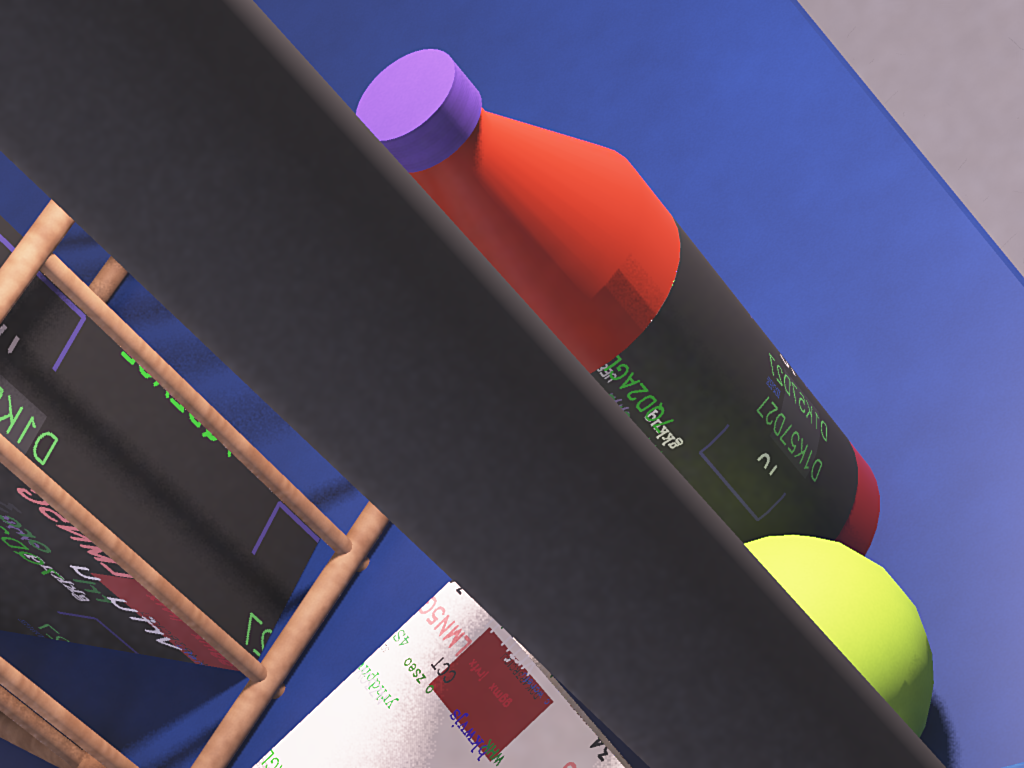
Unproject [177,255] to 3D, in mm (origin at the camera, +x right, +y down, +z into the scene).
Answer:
(-46, -18, 387)

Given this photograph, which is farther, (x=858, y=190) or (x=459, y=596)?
(x=858, y=190)

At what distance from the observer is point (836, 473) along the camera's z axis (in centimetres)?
80.4

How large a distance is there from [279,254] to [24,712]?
1.814ft

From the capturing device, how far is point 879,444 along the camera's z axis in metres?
0.84

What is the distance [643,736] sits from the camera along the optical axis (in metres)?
0.48

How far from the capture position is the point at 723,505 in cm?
78.0

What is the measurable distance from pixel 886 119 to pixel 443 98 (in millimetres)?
266

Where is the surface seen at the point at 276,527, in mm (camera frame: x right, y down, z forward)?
(-79, 48, 934)

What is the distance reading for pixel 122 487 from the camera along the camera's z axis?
0.88 metres

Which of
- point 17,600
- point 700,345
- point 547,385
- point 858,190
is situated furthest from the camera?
point 17,600

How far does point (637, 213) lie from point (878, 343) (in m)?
0.16

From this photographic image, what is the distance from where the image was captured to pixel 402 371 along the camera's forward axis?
0.41m

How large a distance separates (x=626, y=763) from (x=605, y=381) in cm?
13.6

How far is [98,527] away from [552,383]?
17.48 inches

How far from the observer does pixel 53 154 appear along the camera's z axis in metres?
0.37

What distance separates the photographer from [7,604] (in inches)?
38.67

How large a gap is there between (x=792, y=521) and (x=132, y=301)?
0.39 m

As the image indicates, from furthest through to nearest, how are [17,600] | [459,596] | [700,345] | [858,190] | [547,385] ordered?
[17,600] → [858,190] → [459,596] → [700,345] → [547,385]

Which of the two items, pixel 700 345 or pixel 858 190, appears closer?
pixel 700 345

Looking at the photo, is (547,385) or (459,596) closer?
(547,385)

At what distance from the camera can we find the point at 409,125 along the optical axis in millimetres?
700

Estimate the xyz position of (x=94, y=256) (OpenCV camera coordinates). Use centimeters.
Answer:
(-16.9, -5.2, 112.9)
